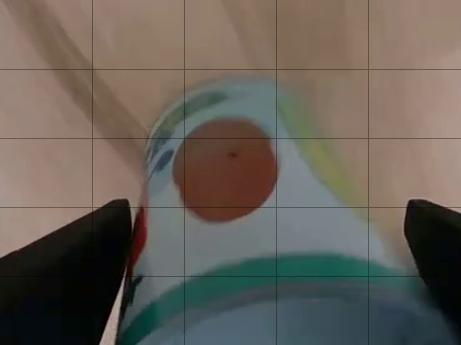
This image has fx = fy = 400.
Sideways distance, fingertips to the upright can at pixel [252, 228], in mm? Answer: 8 mm to the left, more or less.
